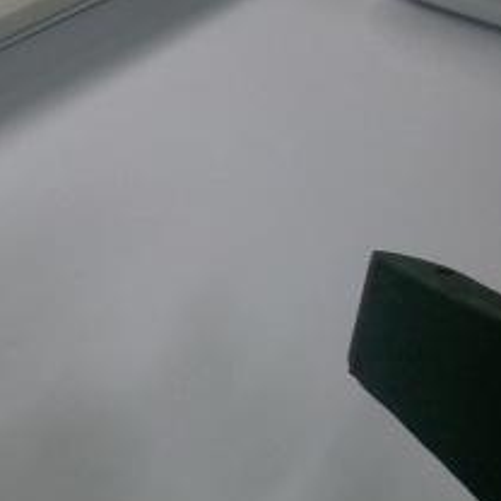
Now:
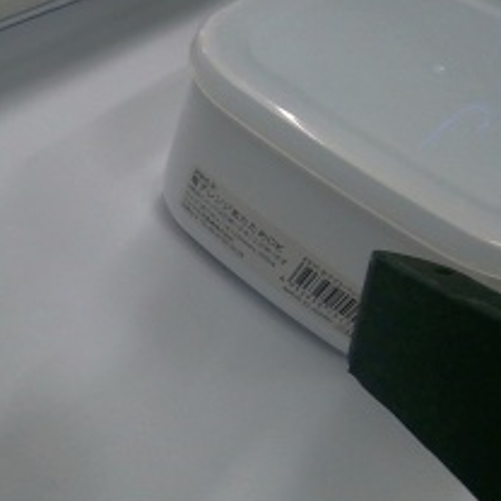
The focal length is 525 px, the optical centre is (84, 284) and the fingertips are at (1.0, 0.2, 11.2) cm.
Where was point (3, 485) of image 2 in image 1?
[51, 480]
